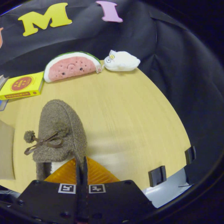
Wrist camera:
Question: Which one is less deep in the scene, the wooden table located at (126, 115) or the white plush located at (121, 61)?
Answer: Between the white plush located at (121, 61) and the wooden table located at (126, 115), the nearer to the camera turns out to be the wooden table.

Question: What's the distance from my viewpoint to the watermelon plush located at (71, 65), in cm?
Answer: The watermelon plush located at (71, 65) has a depth from the camera of 40.3 cm.

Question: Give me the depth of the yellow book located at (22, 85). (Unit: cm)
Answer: Seen from the camera, the yellow book located at (22, 85) lies at a depth of 34.2 cm.

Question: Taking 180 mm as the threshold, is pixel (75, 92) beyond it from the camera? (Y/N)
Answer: Y.

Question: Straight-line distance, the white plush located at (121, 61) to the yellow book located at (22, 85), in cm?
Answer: The distance of the white plush located at (121, 61) from the yellow book located at (22, 85) is about 54.1 cm.

